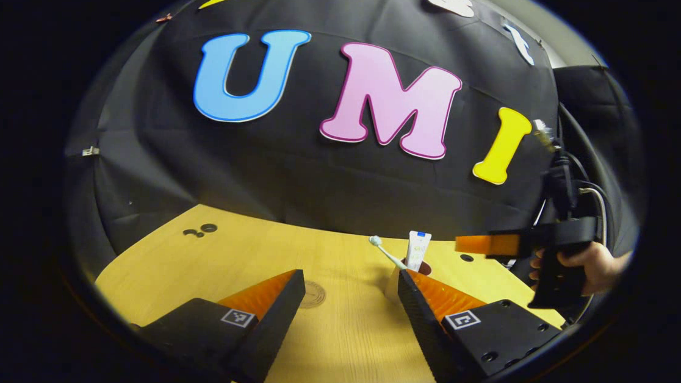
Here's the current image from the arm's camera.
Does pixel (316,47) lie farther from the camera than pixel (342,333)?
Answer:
Yes.
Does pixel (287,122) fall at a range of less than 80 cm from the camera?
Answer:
Yes.
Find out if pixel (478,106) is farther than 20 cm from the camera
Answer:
Yes.
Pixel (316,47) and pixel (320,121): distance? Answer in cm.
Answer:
About 23.0 cm.
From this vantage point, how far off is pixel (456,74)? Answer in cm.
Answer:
About 39.2 cm.
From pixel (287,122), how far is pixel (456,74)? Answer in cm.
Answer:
About 50.4 cm.
